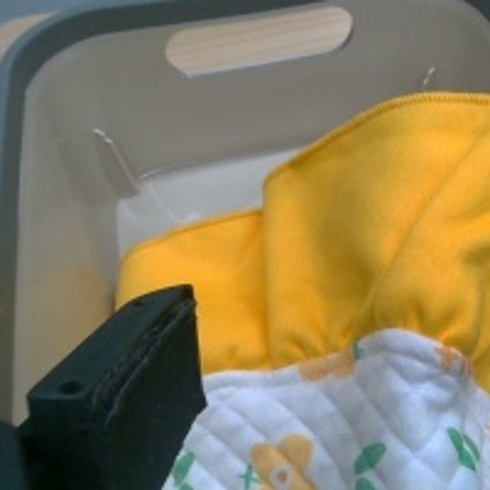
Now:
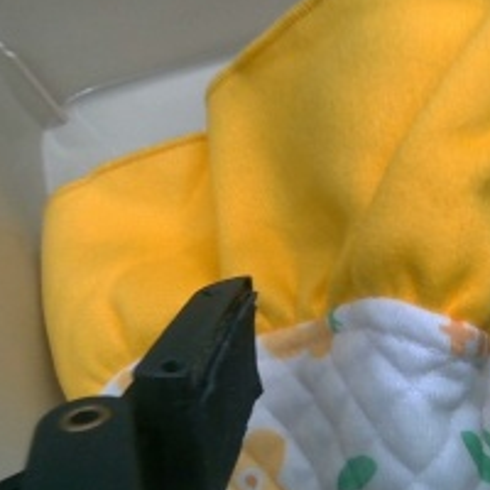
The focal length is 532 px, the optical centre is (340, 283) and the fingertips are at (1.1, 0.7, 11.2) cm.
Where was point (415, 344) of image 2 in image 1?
[417, 360]
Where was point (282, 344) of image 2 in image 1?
[314, 370]
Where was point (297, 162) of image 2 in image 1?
[334, 235]
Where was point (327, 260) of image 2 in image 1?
[352, 307]
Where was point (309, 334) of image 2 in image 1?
[336, 362]
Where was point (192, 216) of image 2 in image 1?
[243, 272]
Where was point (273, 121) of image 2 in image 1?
[316, 204]
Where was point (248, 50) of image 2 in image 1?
[301, 153]
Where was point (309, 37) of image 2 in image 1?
[349, 148]
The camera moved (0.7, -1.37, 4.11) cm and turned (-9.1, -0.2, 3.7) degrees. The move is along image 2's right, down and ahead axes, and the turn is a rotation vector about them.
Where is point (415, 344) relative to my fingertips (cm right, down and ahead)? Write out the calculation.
Same point in image 1: (417, 360)
Lens distortion: small
With the camera's turn undone = (417, 360) rotated by (9.1, 0.2, -3.7) degrees = (420, 270)
Disparity in y = 270 − 344 = -74 px
Pixels from centre = 270 − 283 = -13 px
Depth = (focal length × move down − pixels from centre × move ahead) ÷ disparity = (532 × (-1.37) − (-13) × 4.11) ÷ (-74) = (-728.84 − (-53.43)) ÷ (-74) = -675.41 ÷ (-74) = 9.1 cm
Right of the camera = (x − centre x) × depth ÷ focal length = (415 − 340) × 9.1 ÷ 532 = 1.3 cm
Down from the camera = (y − centre y) × depth ÷ focal length = (344 − 283) × 9.1 ÷ 532 = 1.0 cm
From the fingertips = (right, down, depth) − fingertips = (1.3, 1.0, 9.1) − (1.1, 0.7, 11.2) = (0.2, 0.3, -2.1) cm
If I closed now, would that point be between the fingertips? yes
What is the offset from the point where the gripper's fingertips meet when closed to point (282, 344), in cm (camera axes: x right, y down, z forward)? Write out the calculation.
Same point in image 1: (314, 370)
Lens distortion: small
With the camera's turn undone = (314, 370) rotated by (9.1, 0.2, -3.7) degrees = (319, 286)
Disparity in y = 286 − 344 = -58 px
Pixels from centre = 286 − 283 = 3 px
Depth = (focal length × move down − pixels from centre × move ahead) ÷ disparity = (532 × (-1.37) − 3 × 4.11) ÷ (-58) = (-728.84 − 12.33) ÷ (-58) = -741.17 ÷ (-58) = 12.8 cm
Right of the camera = (x − centre x) × depth ÷ focal length = (282 − 340) × 12.8 ÷ 532 = -1.4 cm
Down from the camera = (y − centre y) × depth ÷ focal length = (344 − 283) × 12.8 ÷ 532 = 1.5 cm
From the fingertips = (right, down, depth) − fingertips = (-1.4, 1.5, 12.8) − (1.1, 0.7, 11.2) = (-2.5, 0.8, 1.6) cm
If I closed now, would that point be between the fingertips? maybe
